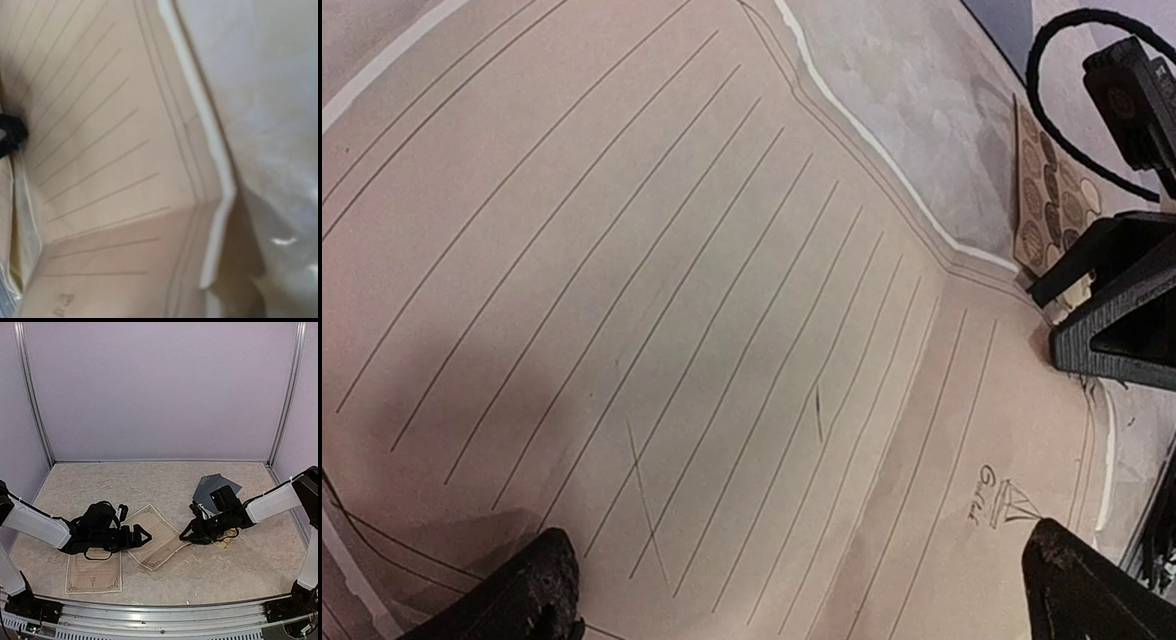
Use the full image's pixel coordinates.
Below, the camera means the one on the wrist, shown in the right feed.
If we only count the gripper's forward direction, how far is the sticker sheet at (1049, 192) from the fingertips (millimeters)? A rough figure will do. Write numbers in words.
Two hundred eighteen millimetres.
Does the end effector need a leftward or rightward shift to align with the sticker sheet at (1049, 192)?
Right.
